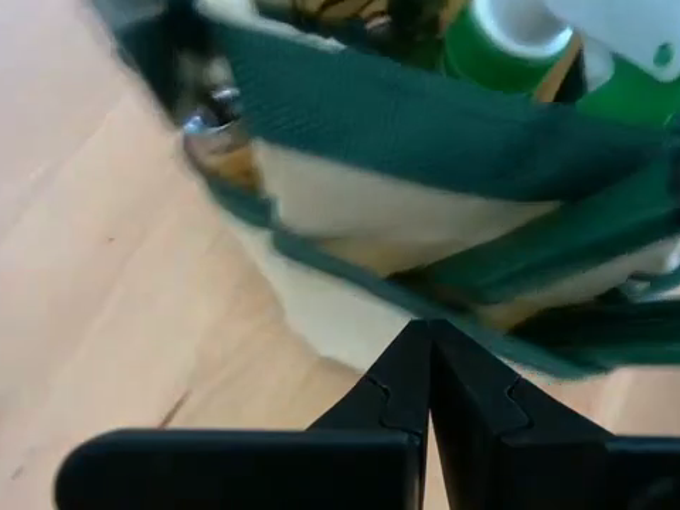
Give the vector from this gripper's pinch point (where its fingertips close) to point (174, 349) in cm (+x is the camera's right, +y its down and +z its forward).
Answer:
(-9.2, 2.1, 9.8)

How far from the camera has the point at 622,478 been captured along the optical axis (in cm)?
3.3

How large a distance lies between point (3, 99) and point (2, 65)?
0.018 m

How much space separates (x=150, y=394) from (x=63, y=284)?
0.202 ft

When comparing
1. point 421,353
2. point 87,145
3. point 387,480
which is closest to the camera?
point 387,480

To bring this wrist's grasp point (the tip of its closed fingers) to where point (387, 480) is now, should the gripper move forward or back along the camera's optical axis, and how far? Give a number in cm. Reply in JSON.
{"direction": "back", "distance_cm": 7.2}

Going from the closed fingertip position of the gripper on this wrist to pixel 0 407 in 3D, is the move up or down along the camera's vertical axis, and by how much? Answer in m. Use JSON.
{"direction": "down", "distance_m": 0.041}

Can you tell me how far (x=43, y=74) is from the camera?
23.0 cm

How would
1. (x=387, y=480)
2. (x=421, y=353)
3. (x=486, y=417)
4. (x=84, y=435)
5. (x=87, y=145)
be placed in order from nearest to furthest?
(x=387, y=480) < (x=486, y=417) < (x=421, y=353) < (x=84, y=435) < (x=87, y=145)

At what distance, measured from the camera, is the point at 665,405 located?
0.221m

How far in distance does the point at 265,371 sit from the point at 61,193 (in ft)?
0.401

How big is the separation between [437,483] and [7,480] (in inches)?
6.82

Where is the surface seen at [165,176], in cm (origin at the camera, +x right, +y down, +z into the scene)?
(-8.2, -3.7, 22.4)

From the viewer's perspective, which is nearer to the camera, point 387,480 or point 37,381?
point 387,480

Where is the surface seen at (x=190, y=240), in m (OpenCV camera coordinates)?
(-0.068, -0.007, 0.218)

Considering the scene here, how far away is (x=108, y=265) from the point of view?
21.2 centimetres

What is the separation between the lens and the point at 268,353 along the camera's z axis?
209 millimetres

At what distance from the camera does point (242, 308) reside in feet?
0.698

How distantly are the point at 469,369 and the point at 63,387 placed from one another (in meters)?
0.186

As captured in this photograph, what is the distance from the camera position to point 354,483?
36 mm

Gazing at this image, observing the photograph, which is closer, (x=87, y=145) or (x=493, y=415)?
(x=493, y=415)

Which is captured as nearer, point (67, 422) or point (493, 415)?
point (493, 415)

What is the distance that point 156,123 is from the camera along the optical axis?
9.05 inches

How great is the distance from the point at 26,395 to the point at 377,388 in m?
0.187

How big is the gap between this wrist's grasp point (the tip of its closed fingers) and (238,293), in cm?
12.5

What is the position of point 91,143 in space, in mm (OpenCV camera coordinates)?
(-115, -52, 225)

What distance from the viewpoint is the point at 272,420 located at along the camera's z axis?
0.202 meters
